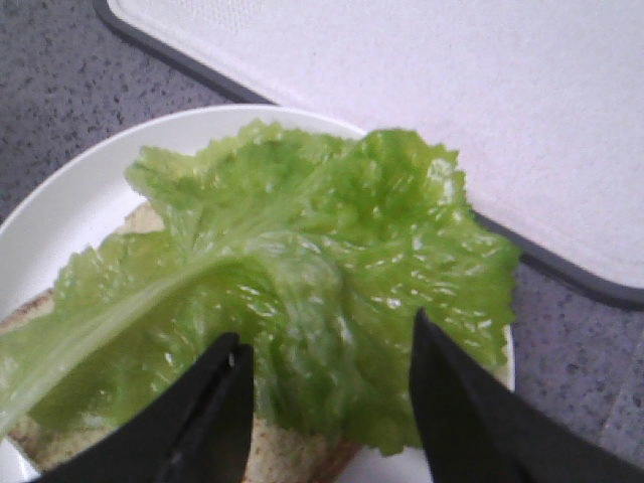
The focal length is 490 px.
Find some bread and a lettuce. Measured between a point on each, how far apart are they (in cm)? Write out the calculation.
Bread: at (285, 457), depth ≈ 14.4 cm
Lettuce: at (303, 242), depth ≈ 14.8 cm
Difference in the image plane ≈ 6.2 cm
Depth difference = 14.8 − 14.4 = 0.4 cm
Distance = √(difference in the image plane² + depth difference²) = √(6.2² + 0.4²) = 6.2 cm
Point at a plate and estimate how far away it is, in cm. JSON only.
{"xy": [86, 200], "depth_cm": 19.6}
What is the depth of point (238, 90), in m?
0.23
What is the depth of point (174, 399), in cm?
8.4
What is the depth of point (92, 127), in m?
0.23
